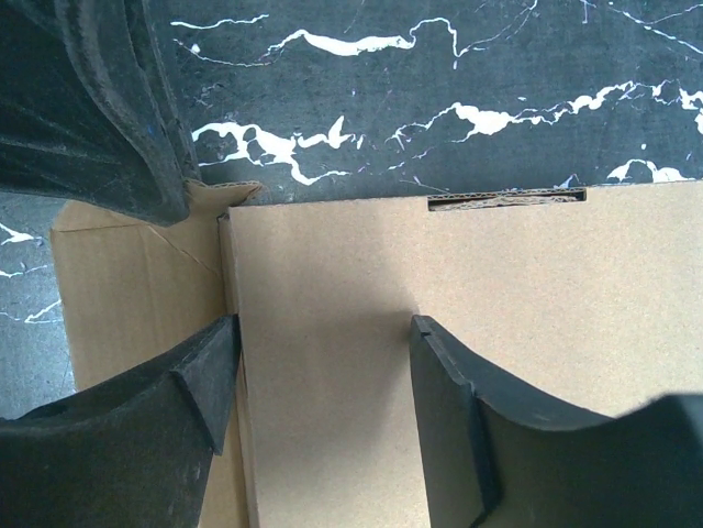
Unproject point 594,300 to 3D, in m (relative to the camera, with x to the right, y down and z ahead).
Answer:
(0.084, 0.013, 0.164)

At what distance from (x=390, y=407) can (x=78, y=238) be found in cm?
11.5

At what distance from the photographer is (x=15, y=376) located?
0.18 metres

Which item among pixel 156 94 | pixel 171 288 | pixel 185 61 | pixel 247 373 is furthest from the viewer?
pixel 185 61

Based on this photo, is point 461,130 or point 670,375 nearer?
point 670,375

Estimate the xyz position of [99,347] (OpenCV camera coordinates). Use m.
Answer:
(-0.085, 0.028, 0.158)

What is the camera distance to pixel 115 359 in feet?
0.52

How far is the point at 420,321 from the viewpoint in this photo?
0.438 feet

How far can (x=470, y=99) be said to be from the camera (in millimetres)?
218

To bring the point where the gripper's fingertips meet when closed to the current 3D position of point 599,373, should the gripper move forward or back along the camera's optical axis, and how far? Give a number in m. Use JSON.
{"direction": "forward", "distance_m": 0.019}

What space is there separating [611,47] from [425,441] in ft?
0.72

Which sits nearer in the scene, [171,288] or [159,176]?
[159,176]

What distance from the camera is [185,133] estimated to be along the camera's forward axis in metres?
0.12

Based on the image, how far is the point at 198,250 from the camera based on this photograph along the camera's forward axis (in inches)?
6.50

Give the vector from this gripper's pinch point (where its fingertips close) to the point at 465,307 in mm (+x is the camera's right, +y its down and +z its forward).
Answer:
(46, -5, 6)

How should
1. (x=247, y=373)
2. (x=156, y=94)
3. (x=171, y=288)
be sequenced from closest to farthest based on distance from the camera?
(x=156, y=94)
(x=247, y=373)
(x=171, y=288)

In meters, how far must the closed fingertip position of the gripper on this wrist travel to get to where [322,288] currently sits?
0.01

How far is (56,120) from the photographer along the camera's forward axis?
96mm

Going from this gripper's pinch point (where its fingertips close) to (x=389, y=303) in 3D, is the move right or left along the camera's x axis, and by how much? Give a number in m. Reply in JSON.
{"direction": "right", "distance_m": 0.021}

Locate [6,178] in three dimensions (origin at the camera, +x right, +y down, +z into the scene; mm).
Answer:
(-81, -20, 110)

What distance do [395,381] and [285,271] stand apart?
0.05 m

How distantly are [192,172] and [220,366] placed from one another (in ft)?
0.19

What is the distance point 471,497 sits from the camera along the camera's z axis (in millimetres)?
73

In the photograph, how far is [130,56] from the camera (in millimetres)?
85

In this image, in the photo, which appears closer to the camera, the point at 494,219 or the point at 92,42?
the point at 92,42

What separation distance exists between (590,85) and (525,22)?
0.04 meters
